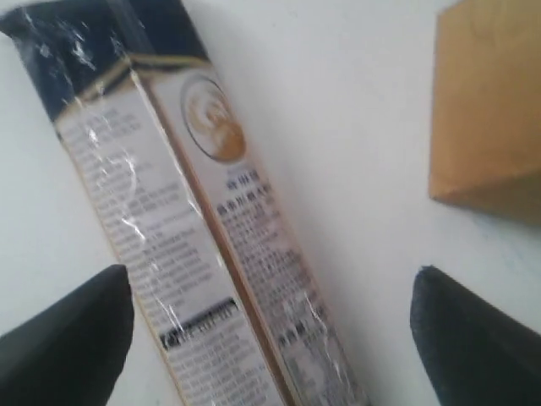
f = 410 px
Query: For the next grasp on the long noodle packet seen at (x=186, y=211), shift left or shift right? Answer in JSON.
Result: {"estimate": "left"}
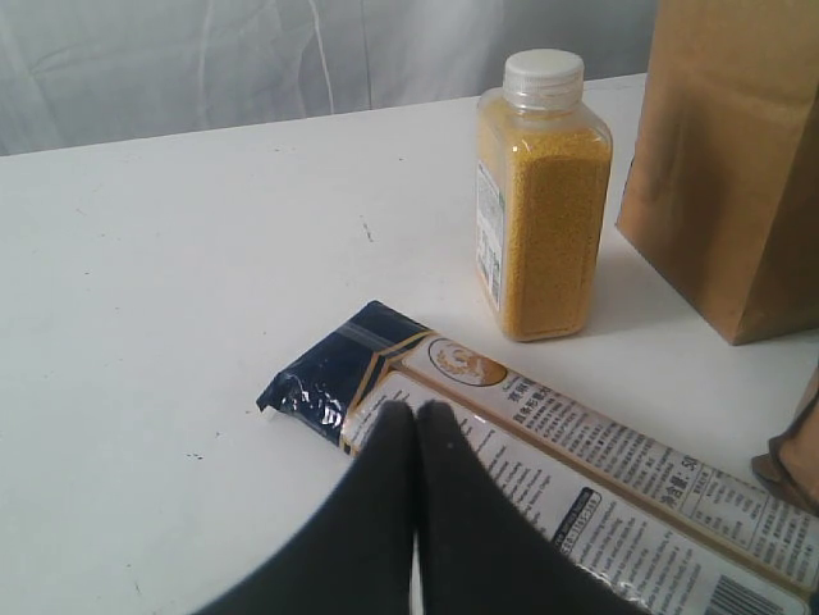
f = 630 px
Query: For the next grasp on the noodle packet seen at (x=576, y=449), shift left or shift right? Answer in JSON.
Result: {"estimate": "right"}
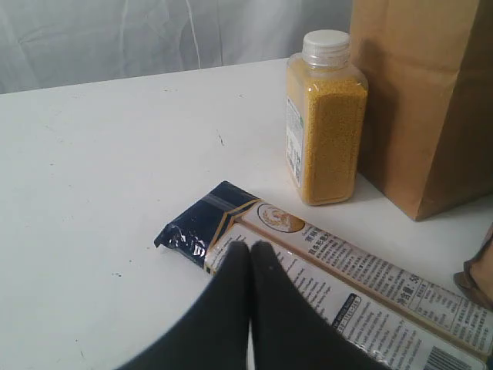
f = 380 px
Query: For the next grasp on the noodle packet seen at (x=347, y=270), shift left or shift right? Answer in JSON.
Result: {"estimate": "right"}
